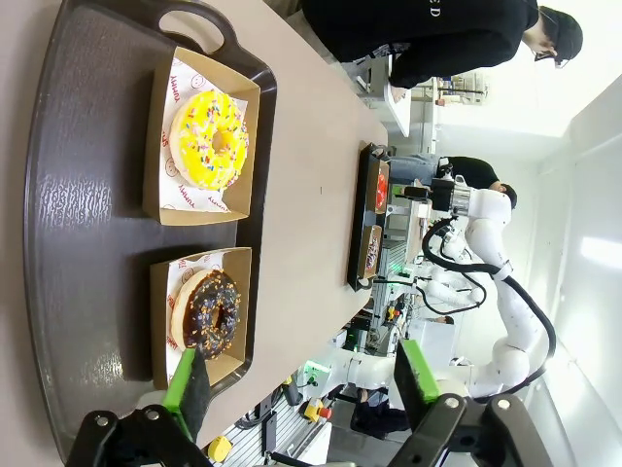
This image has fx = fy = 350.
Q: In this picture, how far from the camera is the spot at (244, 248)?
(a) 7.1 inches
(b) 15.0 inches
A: (b)
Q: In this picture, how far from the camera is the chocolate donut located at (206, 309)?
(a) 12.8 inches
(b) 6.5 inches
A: (a)
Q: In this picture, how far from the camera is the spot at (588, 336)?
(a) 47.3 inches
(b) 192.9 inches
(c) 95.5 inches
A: (c)
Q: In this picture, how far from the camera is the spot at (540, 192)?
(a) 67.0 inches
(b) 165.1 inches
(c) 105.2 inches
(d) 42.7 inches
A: (b)
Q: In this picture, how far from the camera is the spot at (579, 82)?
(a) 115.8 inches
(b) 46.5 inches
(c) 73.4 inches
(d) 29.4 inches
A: (a)
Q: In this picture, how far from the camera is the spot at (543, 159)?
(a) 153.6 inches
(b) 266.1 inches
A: (a)
